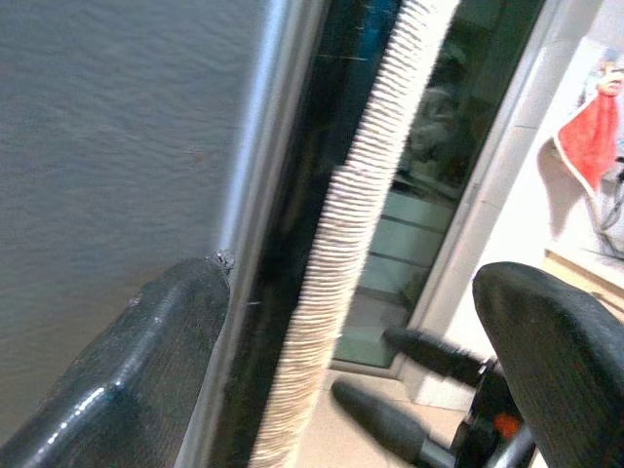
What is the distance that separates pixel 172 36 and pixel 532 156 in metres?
1.217

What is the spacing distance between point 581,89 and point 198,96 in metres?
1.261

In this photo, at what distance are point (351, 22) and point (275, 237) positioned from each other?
61 millimetres

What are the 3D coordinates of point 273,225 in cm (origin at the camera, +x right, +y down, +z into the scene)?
(-1.2, -0.3, 11.6)

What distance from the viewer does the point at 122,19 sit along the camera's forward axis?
3.39 inches

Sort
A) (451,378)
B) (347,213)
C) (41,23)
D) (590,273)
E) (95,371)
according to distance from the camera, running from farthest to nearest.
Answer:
1. (590,273)
2. (451,378)
3. (347,213)
4. (41,23)
5. (95,371)

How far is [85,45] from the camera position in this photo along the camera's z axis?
86mm

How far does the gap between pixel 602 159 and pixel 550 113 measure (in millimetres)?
182

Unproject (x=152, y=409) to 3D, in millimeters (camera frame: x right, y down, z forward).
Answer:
(-26, 28, 63)

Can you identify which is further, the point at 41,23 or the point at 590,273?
the point at 590,273

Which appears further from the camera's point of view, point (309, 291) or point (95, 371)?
point (309, 291)

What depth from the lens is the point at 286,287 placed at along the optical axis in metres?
0.123

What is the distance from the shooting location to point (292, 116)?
0.346ft

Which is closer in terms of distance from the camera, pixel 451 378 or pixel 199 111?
pixel 199 111

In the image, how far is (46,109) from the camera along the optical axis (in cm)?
8.8

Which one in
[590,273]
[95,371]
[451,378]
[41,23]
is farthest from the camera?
[590,273]

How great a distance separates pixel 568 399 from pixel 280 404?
98 mm

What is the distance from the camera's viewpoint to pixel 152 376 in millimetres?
62

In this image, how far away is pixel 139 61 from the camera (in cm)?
9.0

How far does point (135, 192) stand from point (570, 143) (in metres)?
1.231

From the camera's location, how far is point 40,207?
0.096 m

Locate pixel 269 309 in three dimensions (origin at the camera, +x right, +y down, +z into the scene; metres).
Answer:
(-0.014, 0.023, 0.124)

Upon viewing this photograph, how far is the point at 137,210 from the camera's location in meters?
0.101
